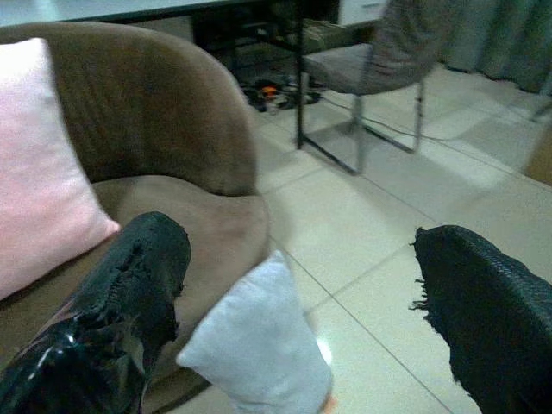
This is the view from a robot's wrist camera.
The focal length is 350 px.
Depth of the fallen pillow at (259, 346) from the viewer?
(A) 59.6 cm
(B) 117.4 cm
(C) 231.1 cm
(A)
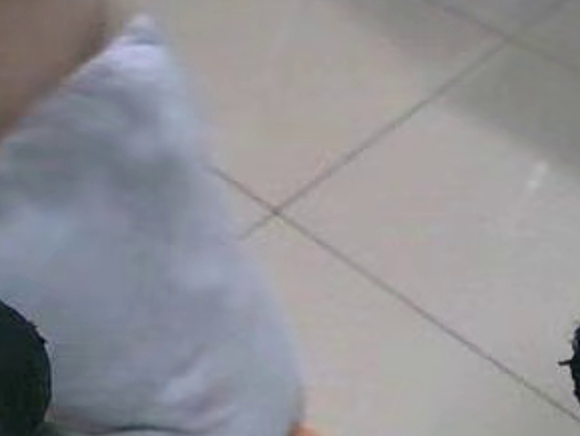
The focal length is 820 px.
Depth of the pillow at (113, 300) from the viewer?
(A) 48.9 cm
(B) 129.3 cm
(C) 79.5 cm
(A)
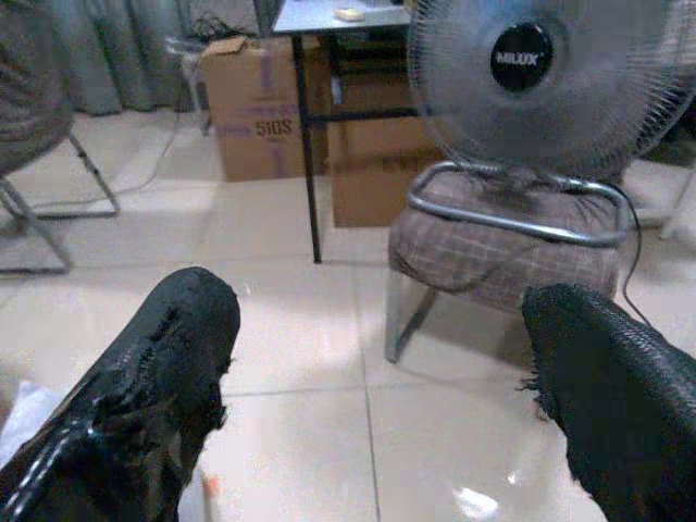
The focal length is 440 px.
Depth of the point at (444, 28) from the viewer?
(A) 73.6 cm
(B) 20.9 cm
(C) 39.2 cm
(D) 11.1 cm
(A)
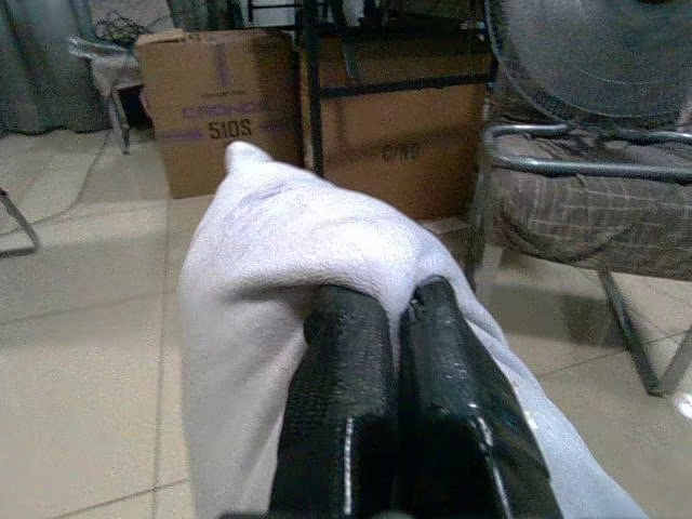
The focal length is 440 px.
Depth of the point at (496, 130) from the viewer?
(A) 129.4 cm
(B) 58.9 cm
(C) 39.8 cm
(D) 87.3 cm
(D)
